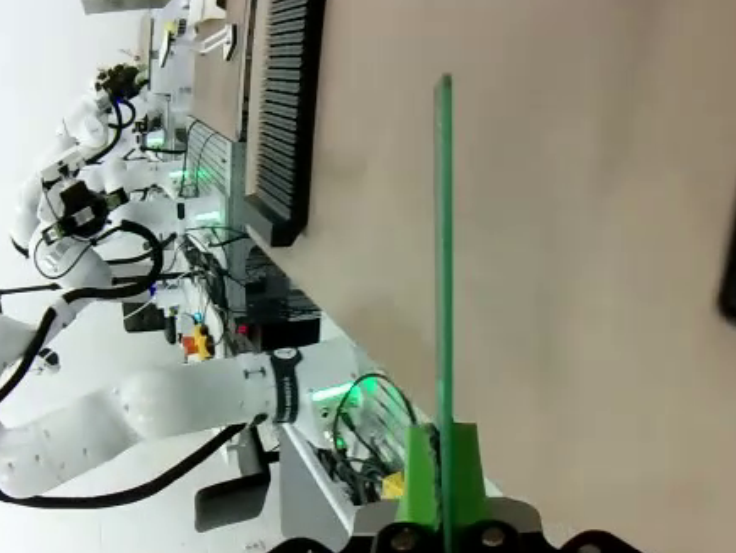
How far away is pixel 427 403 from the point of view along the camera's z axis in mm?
530

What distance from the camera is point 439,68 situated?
47.5 centimetres

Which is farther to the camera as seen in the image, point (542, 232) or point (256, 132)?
point (256, 132)

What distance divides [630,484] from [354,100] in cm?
46.9

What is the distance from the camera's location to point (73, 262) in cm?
102.9

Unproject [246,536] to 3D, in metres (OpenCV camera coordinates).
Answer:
(-0.742, 1.525, 3.332)

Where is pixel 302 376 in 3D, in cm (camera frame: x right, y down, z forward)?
(-10.8, 16.1, 97.6)

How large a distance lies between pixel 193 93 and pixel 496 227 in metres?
2.405

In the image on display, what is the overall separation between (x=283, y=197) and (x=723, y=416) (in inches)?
24.76

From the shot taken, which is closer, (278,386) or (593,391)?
(593,391)

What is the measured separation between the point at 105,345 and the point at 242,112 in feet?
13.846

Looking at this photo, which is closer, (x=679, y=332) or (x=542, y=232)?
(x=679, y=332)

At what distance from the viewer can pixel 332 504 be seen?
1.047 meters

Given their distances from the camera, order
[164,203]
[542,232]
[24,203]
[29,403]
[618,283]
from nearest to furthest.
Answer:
[618,283] < [542,232] < [24,203] < [164,203] < [29,403]

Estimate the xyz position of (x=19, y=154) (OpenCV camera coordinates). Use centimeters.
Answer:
(-297.7, -103.6, 454.0)

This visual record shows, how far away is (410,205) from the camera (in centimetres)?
53.6

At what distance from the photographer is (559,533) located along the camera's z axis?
0.373 meters

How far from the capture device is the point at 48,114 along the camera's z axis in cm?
452.9

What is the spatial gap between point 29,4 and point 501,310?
5.172 meters

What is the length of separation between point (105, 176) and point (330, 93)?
2.287 metres

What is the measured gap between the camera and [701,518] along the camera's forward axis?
10.49 inches

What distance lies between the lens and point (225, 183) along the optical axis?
6.492ft

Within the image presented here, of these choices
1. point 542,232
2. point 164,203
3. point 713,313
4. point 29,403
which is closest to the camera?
point 713,313
